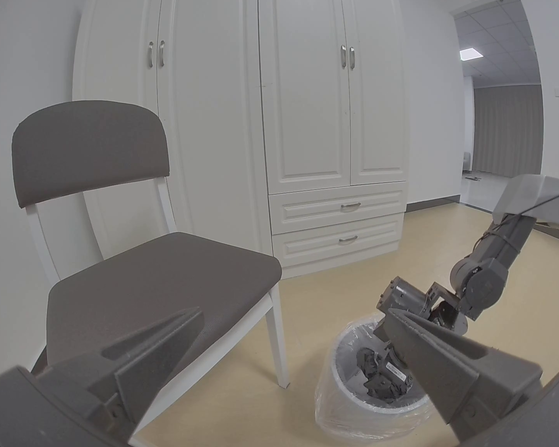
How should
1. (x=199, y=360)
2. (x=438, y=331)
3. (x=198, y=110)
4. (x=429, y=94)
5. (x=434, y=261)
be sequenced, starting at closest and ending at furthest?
1. (x=438, y=331)
2. (x=199, y=360)
3. (x=198, y=110)
4. (x=434, y=261)
5. (x=429, y=94)

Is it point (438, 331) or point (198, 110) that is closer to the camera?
point (438, 331)

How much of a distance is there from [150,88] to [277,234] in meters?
0.801

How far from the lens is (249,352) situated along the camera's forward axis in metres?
0.624

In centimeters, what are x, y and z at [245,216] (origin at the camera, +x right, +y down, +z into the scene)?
(-14.4, -2.7, 84.8)

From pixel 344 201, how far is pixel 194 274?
2.547 ft

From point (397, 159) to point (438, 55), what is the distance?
1.738 metres

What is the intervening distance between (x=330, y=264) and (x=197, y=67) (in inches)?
42.85

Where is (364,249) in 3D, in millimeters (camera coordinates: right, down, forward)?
(477, 147, 1068)

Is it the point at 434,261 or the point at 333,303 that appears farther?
the point at 434,261

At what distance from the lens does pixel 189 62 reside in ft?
1.923

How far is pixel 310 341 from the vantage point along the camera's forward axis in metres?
0.649

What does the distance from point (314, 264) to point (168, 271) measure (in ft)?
2.633

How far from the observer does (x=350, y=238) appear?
1.018 meters

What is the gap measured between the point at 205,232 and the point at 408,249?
3.893 ft

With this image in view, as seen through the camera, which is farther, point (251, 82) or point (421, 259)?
point (421, 259)

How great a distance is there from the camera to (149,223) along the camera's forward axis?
0.752 metres

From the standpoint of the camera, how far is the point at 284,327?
73.0 cm

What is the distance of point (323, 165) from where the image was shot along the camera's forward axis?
850 millimetres

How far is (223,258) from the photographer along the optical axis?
0.382 metres

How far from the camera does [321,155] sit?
834 millimetres

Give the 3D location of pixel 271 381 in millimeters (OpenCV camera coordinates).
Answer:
(-29, 477, 517)

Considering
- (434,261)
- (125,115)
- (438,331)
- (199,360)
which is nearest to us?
(438,331)
